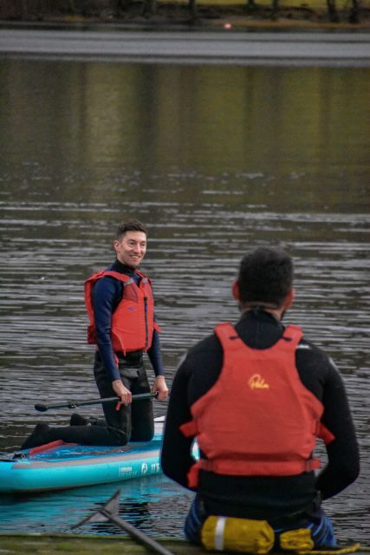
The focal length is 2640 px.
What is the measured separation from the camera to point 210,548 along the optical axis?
29.1 feet

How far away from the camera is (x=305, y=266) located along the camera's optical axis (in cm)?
2775

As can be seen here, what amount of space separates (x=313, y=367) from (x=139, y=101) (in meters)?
63.2

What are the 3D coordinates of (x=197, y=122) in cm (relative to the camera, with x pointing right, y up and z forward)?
(30, 361, 6153)

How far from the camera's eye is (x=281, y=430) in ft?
27.9

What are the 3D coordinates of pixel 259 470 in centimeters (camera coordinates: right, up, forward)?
(24, -63, 856)

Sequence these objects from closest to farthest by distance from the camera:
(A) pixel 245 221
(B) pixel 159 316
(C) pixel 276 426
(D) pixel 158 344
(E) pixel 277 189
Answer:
(C) pixel 276 426 < (D) pixel 158 344 < (B) pixel 159 316 < (A) pixel 245 221 < (E) pixel 277 189

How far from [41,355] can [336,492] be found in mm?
11758

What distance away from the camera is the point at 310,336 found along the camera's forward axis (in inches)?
868

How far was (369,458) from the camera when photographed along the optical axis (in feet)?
52.8

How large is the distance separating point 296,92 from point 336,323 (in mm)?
56899

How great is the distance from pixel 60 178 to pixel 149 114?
23216 mm

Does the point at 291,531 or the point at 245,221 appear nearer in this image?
the point at 291,531

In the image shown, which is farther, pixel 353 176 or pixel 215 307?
pixel 353 176

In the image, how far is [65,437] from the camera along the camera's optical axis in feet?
51.4

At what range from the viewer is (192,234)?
31328 millimetres

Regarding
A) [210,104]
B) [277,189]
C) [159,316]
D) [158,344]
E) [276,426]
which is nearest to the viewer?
[276,426]

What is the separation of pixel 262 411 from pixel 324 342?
13.1 m

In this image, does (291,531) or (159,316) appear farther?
(159,316)

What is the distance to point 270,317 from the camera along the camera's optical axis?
8.63m

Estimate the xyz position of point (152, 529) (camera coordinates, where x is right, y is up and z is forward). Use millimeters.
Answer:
(-173, -1320, 13828)

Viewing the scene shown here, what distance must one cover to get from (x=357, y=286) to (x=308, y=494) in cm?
1721

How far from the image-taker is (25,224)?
107 feet
